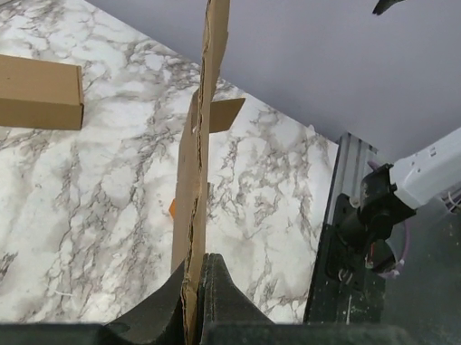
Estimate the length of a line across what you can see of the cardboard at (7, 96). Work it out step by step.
True size ≈ 10.2 cm
Edge pixels: (3, 125), (13, 57)
Size in the image = sqrt((13 - 3)^2 + (125 - 57)^2) = 69 px
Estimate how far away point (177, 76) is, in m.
0.726
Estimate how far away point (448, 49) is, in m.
0.642
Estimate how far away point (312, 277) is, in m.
0.566
